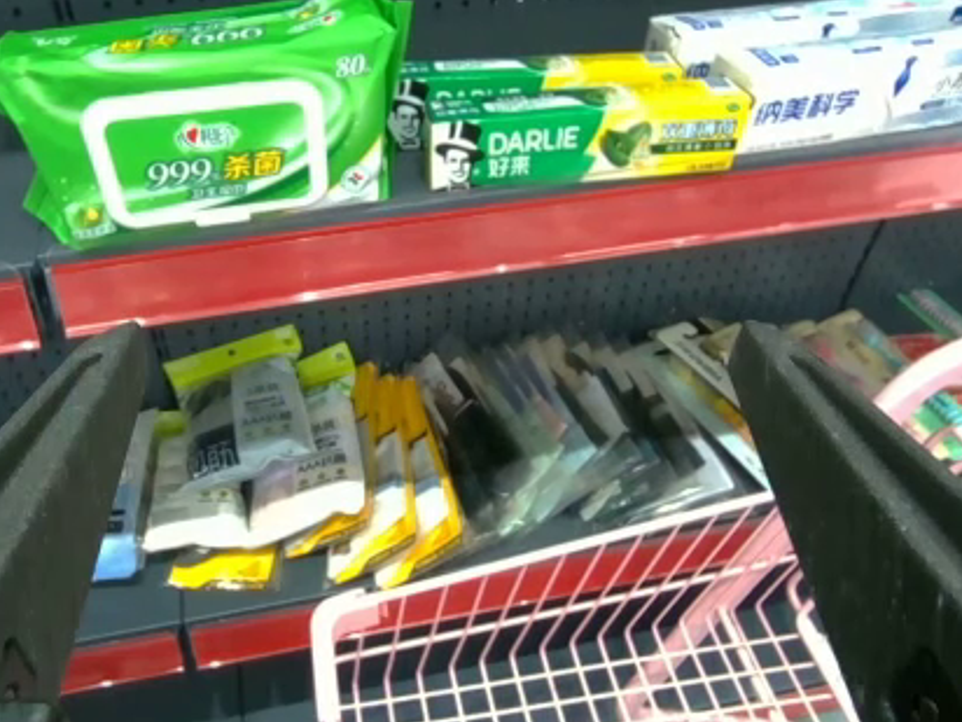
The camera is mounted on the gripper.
For my lab report, what is the width of the green wipes pack?
It measures about 10.5 centimeters.
Need depth of the green wipes pack from the camera.
Somewhere near 37.7 centimeters.
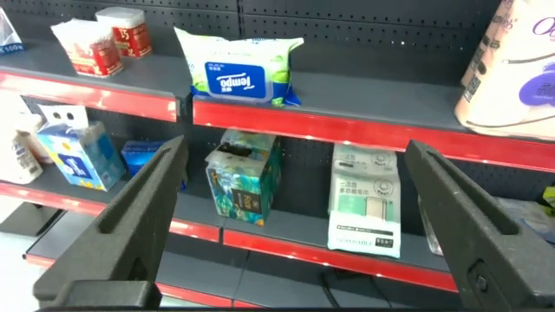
For my lab report, what is the width of the teal box located at 80,148?
It measures about 16.9 centimeters.
Need depth of the blue-and-white wipes pack located at 238,68 from the camera.
Somewhere near 41.9 centimeters.
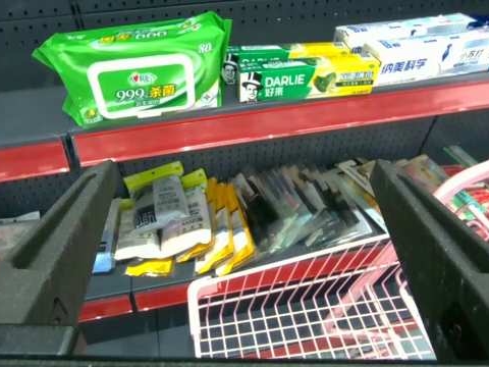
Need depth of the green wipes pack from the camera.
Somewhere near 37.7 centimeters.
